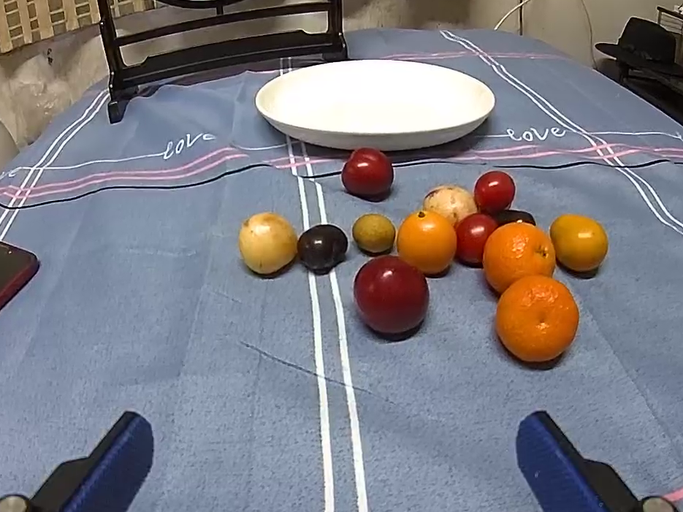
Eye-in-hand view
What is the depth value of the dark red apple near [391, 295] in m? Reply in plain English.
The dark red apple near [391, 295] is at a depth of 0.223 metres.
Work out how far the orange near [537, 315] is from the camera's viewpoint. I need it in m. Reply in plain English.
From where the picture was taken, the orange near [537, 315] is about 0.204 metres away.
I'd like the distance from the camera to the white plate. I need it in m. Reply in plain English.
The white plate lies at roughly 0.483 metres from the camera.
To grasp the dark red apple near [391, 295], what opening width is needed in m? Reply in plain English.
The real width of the dark red apple near [391, 295] is roughly 0.038 metres.
